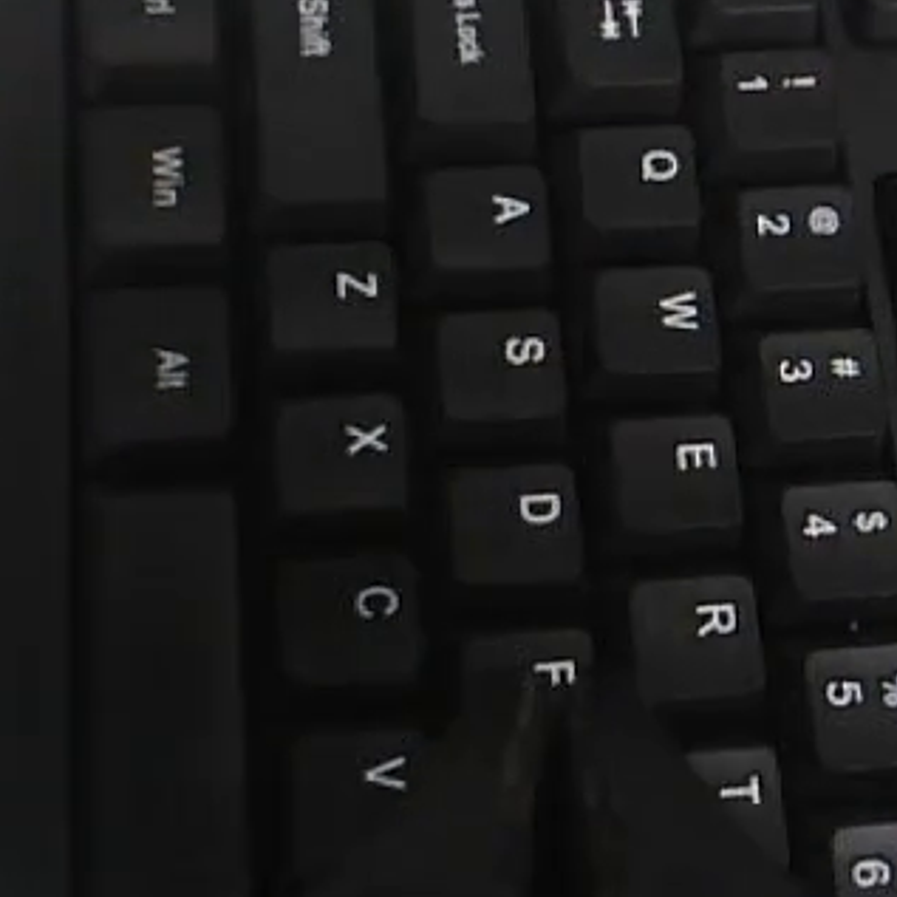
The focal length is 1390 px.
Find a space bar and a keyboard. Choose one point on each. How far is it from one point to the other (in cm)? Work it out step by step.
Space bar: at (162, 807), depth ~ 14.6 cm
Keyboard: at (454, 290), depth ~ 16.4 cm
Difference in the image plane ~ 6.3 cm
Depth difference = 16.4 - 14.6 = 1.8 cm
Distance = sqrt(difference in the image plane**2 + depth difference**2) = sqrt(6.3**2 + 1.8**2) = 6.6 cm
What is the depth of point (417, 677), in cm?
15.2
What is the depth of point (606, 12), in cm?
17.4
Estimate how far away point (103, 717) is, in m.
0.15
